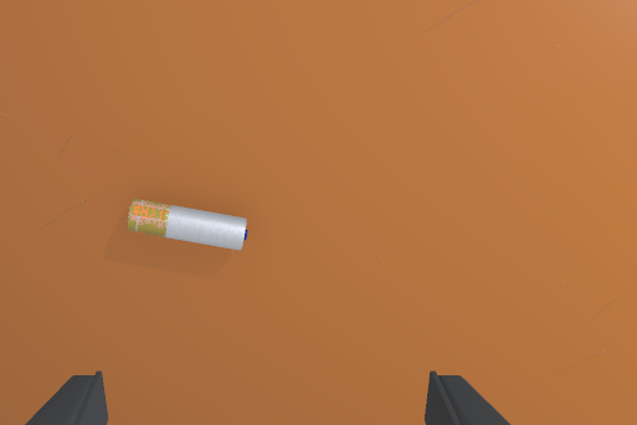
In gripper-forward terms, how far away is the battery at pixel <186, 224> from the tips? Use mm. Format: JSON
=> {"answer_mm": 115}
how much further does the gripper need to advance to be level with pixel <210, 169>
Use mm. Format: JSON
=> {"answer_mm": 129}
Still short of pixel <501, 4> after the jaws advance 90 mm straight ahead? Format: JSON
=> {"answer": true}
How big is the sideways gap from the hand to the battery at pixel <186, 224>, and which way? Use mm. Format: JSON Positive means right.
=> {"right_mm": -32}
